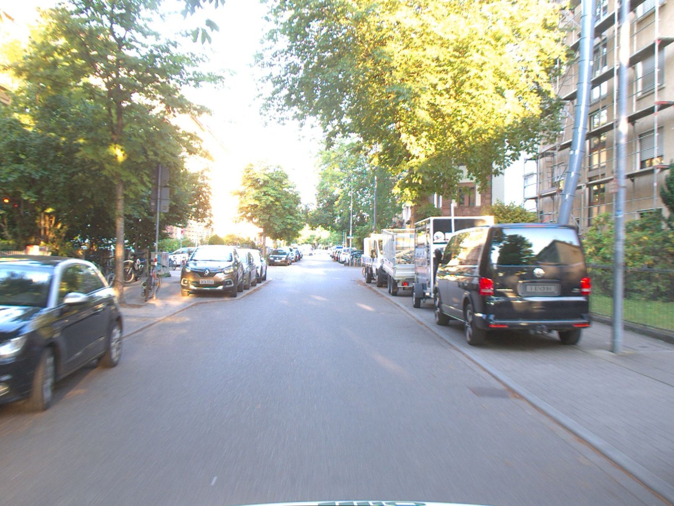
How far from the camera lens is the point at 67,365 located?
7246 mm

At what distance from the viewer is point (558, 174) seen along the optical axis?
31.6m

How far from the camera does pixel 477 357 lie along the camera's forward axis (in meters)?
10.1

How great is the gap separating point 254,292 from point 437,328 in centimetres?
1189

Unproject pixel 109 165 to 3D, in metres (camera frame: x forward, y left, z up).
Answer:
(17.32, 5.80, 2.13)

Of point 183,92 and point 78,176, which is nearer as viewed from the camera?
point 183,92

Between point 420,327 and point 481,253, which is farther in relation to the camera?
point 420,327

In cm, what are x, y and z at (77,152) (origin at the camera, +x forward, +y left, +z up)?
(1859, 711, 262)

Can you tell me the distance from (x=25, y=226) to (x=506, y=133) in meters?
16.2

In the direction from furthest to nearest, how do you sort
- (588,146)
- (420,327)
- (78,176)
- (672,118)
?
(588,146) → (672,118) → (78,176) → (420,327)

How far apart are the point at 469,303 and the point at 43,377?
24.3 ft

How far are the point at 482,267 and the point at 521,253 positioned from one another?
2.10ft

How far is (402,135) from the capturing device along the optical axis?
86.6ft

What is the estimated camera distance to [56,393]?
23.8 feet

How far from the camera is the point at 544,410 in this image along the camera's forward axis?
22.5 feet

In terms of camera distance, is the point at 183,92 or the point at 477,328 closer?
the point at 477,328

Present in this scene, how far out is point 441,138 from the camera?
94.1ft

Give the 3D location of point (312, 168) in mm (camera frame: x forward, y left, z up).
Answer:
(56831, 2072, 6735)

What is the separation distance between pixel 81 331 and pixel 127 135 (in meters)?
12.9

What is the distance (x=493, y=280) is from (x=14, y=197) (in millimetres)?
15686

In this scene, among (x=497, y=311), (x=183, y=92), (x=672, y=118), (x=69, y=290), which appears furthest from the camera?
(x=672, y=118)

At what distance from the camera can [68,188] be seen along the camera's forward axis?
19765mm

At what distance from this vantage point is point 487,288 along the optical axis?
35.4ft
